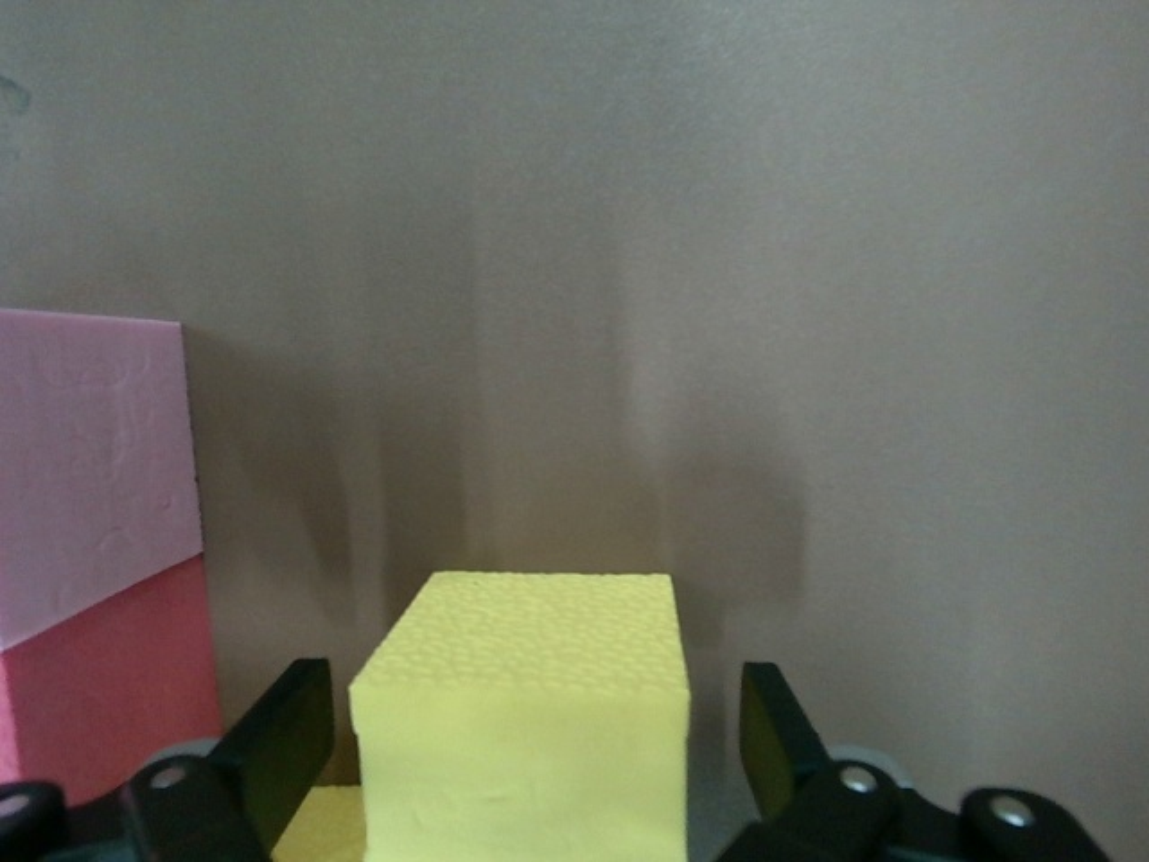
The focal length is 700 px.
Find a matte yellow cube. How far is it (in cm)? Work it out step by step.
Location: (521, 708)
Edges: (352, 717), (688, 717)
Size in the image = 688 - 352 = 336 px
True size ≈ 5.7 cm
Depth = focal length * true size / size in the image = 700 * 5.7 / 336 = 11.9 cm
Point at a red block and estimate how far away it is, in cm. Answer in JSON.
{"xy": [110, 686], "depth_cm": 14.5}
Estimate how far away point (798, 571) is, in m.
0.172
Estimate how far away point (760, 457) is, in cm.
16.8
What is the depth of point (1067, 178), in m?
0.157
